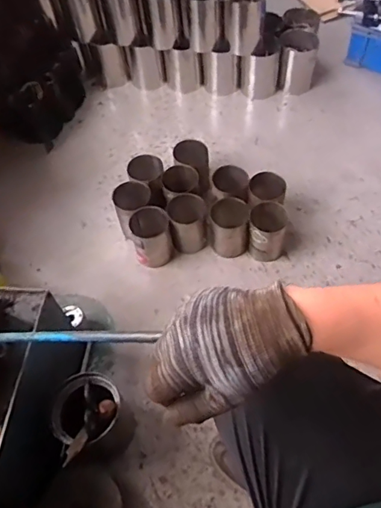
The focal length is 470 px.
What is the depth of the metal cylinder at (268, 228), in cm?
114.5
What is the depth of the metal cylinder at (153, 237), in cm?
112.7
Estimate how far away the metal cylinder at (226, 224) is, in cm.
114.9
